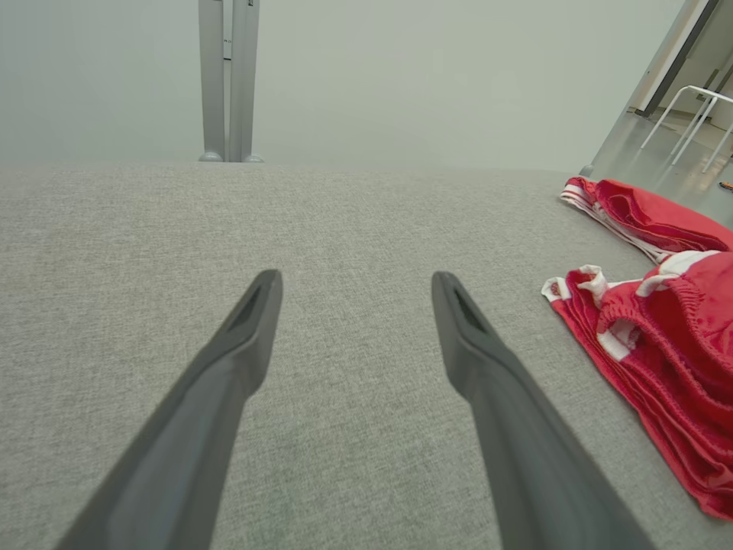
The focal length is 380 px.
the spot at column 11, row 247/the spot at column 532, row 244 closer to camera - The spot at column 11, row 247
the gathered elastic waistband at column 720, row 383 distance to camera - 20 cm
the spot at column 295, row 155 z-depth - 67 cm
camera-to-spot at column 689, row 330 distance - 21 cm
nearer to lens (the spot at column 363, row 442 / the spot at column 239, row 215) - The spot at column 363, row 442
